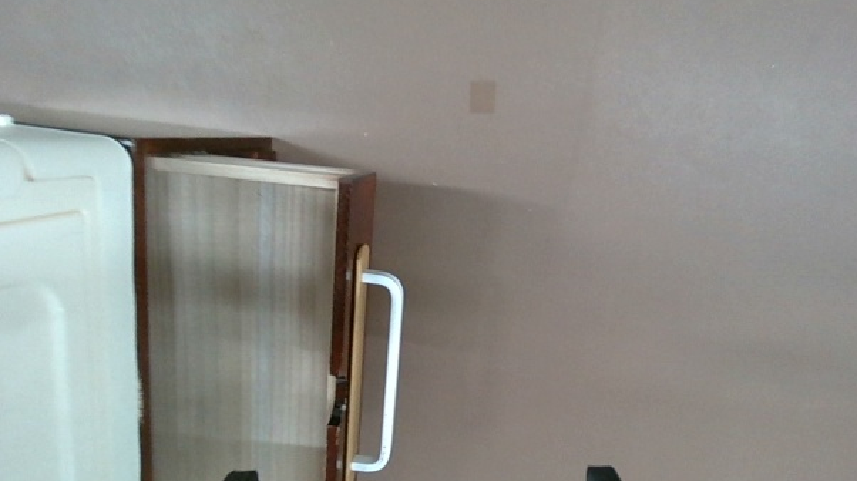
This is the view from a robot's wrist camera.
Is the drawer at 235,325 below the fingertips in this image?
no
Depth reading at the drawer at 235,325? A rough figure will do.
roughly 18in
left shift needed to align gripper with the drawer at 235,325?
yes
